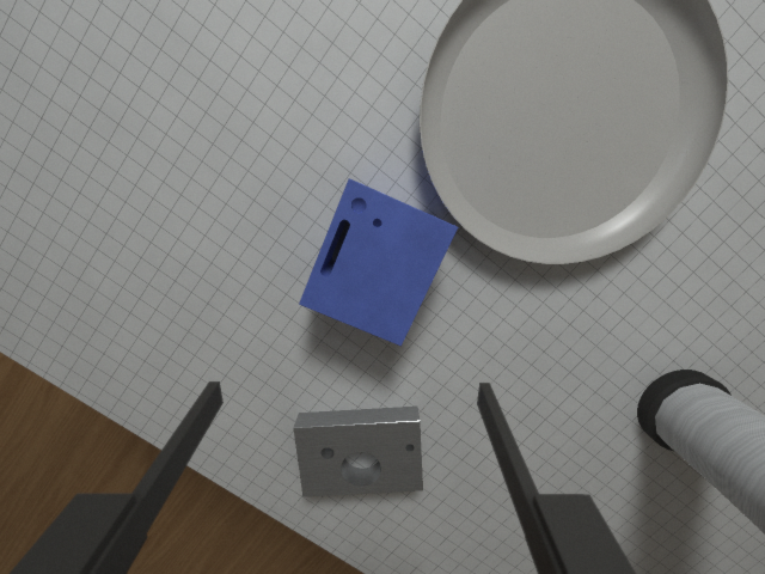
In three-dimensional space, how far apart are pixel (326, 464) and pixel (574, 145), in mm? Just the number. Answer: 401
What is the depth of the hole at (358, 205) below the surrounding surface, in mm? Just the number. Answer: 5
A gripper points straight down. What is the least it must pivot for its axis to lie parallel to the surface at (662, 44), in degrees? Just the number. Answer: 89
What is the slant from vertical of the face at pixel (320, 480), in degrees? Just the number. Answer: 90
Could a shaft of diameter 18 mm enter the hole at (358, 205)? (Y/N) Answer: N.
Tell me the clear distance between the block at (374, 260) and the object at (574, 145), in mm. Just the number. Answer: 6
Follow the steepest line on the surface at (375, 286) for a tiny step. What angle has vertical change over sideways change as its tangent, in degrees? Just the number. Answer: 0
